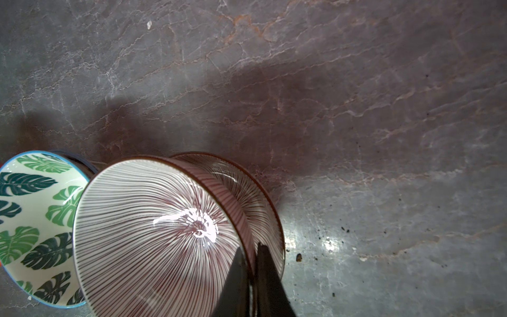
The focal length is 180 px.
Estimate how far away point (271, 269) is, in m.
0.08
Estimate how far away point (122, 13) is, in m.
0.19
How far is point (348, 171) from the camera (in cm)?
14.9
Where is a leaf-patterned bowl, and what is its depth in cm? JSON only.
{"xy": [43, 183], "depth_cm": 16.3}
